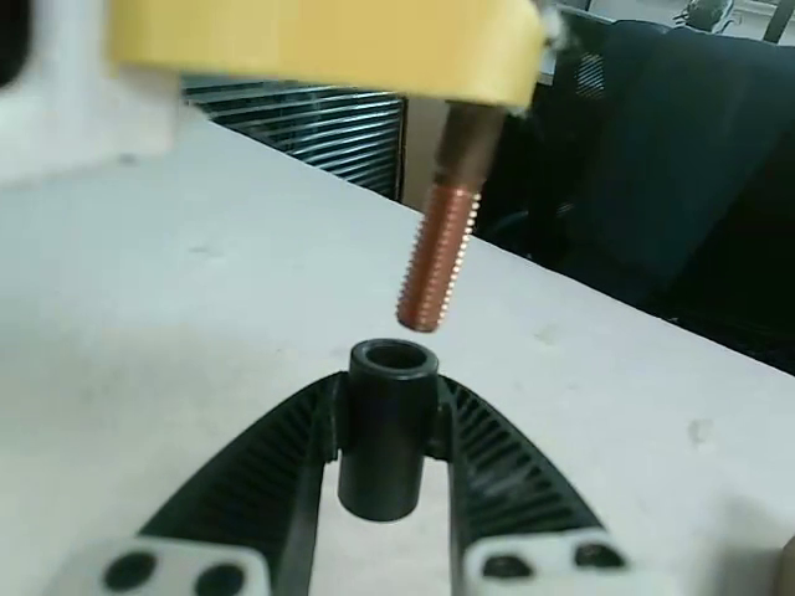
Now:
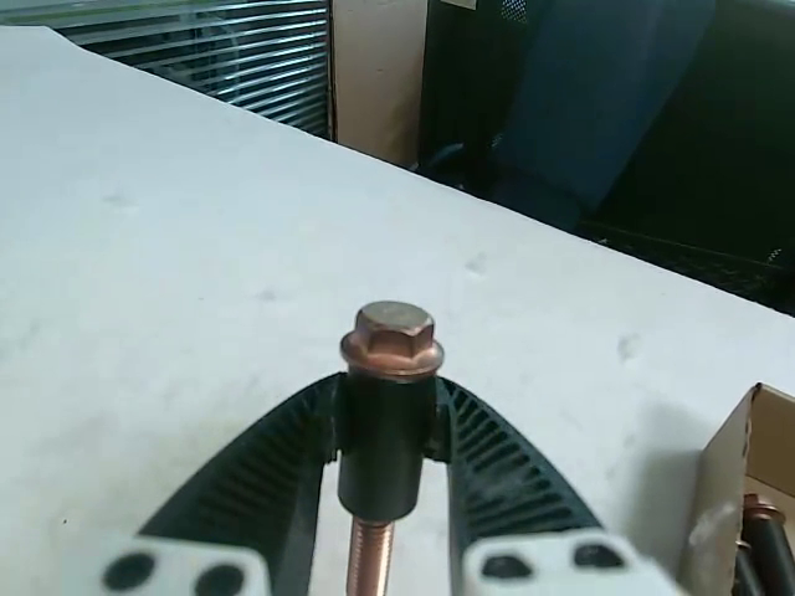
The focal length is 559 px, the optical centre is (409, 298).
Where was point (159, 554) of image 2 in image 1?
on the gripper
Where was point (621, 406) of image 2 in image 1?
[693, 495]
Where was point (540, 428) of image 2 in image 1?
[608, 512]
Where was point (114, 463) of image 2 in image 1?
hidden
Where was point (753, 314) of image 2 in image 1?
out of view
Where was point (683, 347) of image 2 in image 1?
[759, 437]
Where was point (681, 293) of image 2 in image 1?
[755, 379]
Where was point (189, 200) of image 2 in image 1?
[271, 255]
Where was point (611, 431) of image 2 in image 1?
[683, 521]
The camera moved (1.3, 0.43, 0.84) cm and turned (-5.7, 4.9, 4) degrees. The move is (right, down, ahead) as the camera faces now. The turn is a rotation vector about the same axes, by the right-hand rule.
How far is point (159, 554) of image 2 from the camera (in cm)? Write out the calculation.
Match in image 1: it moves with the camera, so can't triangulate
Depth by eye ≈ 7.5 cm
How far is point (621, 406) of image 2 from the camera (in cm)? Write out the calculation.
Match in image 1: (693, 495)
Lens distortion: small
Without the rotation = (693, 495) rotated by (5.7, -4.9, -4) degrees = (639, 411)
Shift in x = 639 - 621 = 18 px
Pixels from centre = 639 - 409 = 230 px
Depth = (focal length * move right - pixels from centre * move ahead) / shift = (559 * 1.3 - 230 * 0.84) / 18 = (726.7 - 193.2) / 18 = 533.5 / 18 = 29.6 cm
